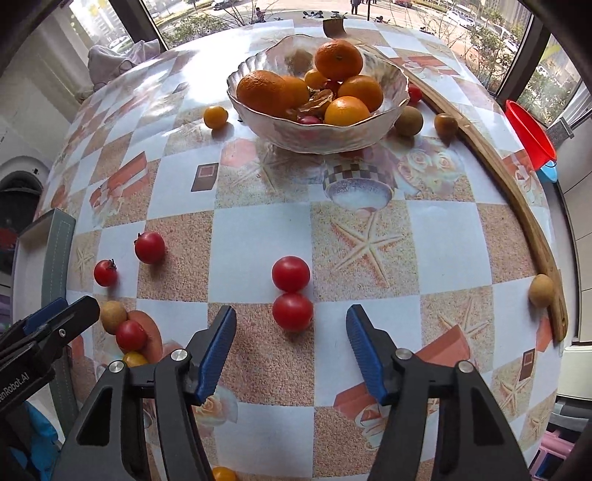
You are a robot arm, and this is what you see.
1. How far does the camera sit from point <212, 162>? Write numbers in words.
Sixteen centimetres.
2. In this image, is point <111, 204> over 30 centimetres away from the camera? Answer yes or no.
No.
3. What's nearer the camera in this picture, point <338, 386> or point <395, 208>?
Point <338, 386>.
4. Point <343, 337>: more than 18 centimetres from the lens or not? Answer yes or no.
No.
